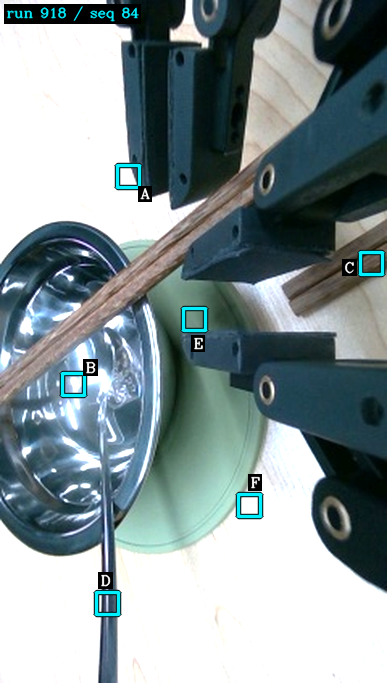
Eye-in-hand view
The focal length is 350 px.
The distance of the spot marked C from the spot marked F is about 10.6 cm.
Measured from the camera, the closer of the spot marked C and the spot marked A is the spot marked C.
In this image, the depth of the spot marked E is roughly 16.3 cm.
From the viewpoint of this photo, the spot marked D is 9.3 cm away.
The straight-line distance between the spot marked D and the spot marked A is 19.8 cm.
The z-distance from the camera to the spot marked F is 14.5 cm.
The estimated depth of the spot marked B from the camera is 18.5 cm.
